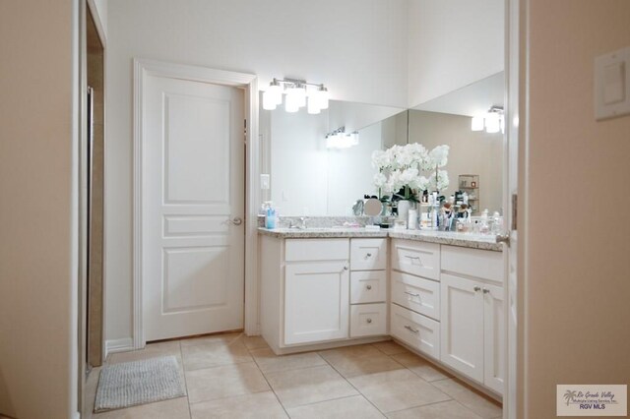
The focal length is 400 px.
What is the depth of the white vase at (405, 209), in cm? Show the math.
Edges: (405, 199), (400, 221)
Real size: about 18.6 cm
Size in pixels = sqrt((405 - 400)^2 + (221 - 199)^2) = 23 px
Distance from the camera = focal length * real size / size in pixels = 400 * 18.6 / 23 = 323.5 cm
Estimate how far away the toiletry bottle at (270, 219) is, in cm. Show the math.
Edges: (270, 206), (270, 229)
Real size: about 17.5 cm
Size in pixels = 229 - 206 = 23 px
Distance from the camera = focal length * real size / size in pixels = 400 * 17.5 / 23 = 304.3 cm
